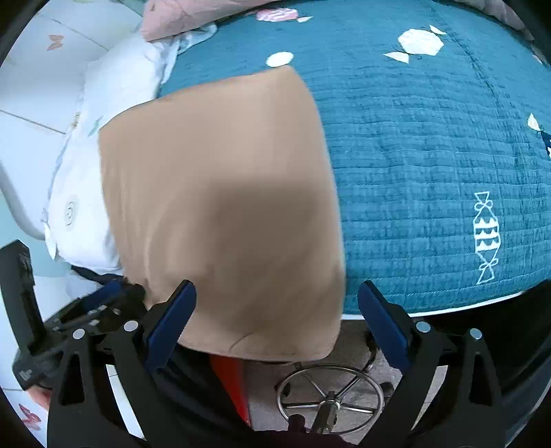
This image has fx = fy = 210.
### What's the range from the camera to point (x=443, y=316) (centimeters)?
13.7 centimeters

### depth from camera for the quilt at (x=430, y=154)
I need it in centimeters.
16.2 centimeters

### How far off is point (x=414, y=241) from whoever took this picture (centimeters)?
15.6 centimeters

### Depth of point (x=167, y=341) from the viewer (centimeters)?
7.4 centimeters

### Need the closer of point (x=315, y=63) and point (x=362, y=273) to the camera.
point (x=362, y=273)

